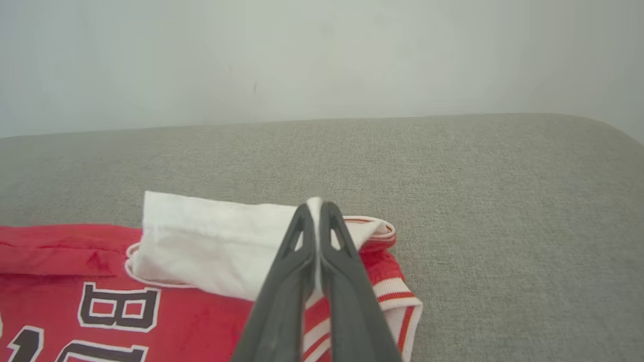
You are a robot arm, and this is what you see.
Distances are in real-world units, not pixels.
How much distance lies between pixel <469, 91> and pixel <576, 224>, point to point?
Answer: 0.342 metres
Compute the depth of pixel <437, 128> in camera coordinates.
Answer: 0.341 metres
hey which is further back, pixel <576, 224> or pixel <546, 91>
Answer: pixel <546, 91>
